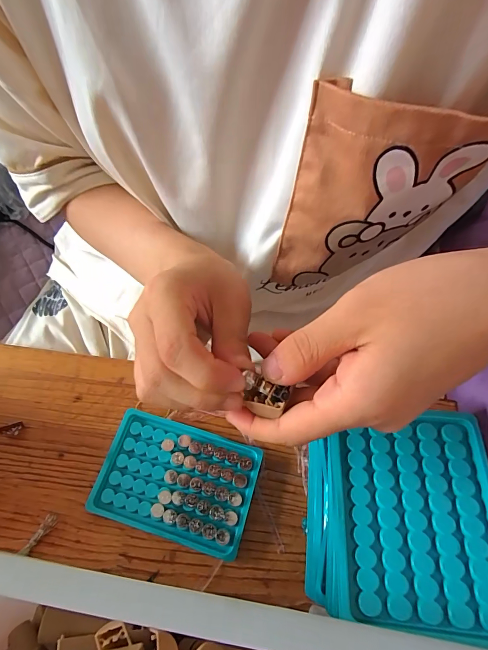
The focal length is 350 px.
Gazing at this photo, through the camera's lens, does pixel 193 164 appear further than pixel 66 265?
No

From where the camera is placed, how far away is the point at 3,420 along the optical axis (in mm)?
304

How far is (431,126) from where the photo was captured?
0.166 meters

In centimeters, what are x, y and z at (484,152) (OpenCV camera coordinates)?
(10.3, -7.2, 17.8)

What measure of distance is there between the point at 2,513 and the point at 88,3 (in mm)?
349

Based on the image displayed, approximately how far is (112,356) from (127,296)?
3.01 inches

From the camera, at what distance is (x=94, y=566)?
9.70 inches

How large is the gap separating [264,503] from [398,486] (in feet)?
0.383

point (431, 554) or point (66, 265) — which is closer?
point (431, 554)

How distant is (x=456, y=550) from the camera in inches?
7.62

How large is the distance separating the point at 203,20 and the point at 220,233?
115 millimetres

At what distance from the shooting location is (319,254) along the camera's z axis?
8.72 inches

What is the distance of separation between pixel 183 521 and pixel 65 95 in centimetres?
31.5

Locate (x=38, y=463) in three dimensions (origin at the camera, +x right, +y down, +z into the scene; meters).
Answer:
(-0.191, 0.129, 0.286)

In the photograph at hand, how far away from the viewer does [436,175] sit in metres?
0.188

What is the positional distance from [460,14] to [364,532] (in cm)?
24.2

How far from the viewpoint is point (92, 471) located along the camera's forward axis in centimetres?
28.7

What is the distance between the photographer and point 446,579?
18.5cm

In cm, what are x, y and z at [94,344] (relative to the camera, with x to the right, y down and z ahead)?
(-16.6, 2.4, 36.6)

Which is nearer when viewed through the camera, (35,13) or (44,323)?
(35,13)

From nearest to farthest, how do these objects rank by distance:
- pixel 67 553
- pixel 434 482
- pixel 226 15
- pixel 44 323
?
pixel 226 15 → pixel 434 482 → pixel 67 553 → pixel 44 323

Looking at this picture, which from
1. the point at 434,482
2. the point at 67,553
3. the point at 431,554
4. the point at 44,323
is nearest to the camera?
the point at 431,554

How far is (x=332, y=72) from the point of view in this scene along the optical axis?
0.173 meters
